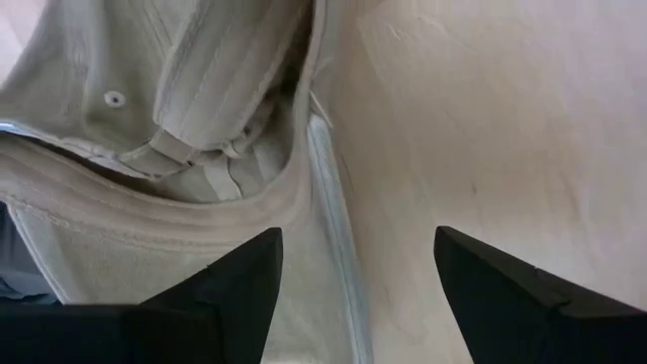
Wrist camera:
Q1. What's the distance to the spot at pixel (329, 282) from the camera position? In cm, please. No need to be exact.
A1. 17

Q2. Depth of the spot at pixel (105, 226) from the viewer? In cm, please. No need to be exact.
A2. 16

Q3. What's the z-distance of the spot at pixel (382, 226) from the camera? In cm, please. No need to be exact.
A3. 15

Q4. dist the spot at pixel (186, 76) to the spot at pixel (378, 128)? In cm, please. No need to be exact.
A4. 8

